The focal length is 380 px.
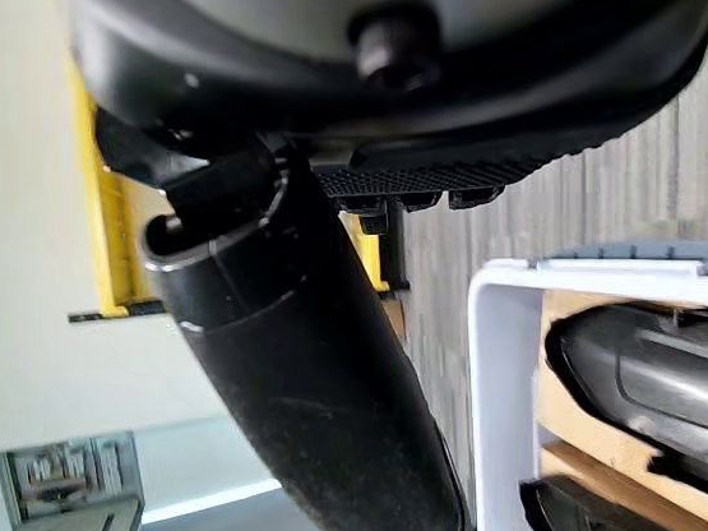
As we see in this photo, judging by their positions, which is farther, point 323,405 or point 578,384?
point 578,384

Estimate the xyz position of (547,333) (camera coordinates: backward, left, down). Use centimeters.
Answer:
(-42.5, -22.1, 7.8)

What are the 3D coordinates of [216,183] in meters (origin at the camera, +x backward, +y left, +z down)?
(-0.059, 0.020, -0.012)

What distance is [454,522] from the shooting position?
3.16 inches

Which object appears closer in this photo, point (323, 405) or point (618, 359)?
point (323, 405)

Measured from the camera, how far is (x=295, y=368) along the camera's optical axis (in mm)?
59

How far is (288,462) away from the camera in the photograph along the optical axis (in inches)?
2.56

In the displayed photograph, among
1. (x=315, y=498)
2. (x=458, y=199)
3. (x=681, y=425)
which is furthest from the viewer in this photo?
(x=681, y=425)

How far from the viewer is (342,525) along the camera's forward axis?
7.0cm

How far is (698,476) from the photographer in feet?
0.94

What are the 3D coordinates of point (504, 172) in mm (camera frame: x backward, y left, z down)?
(-78, -31, -19)

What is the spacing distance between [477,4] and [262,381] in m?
0.06

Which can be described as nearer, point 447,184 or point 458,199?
point 447,184

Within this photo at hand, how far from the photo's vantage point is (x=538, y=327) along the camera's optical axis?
0.47m

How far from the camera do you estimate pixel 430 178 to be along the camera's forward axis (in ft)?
0.27

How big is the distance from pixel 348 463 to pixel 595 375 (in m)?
0.40

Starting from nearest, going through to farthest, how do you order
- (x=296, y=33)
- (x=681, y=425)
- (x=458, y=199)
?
(x=296, y=33) < (x=458, y=199) < (x=681, y=425)

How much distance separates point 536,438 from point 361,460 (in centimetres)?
51.1

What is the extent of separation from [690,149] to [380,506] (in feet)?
2.60

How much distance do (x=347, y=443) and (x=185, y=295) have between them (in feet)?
0.11

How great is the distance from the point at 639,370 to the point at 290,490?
36.9 cm

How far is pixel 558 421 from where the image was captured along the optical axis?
42.9 cm

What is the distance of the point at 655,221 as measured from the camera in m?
0.67
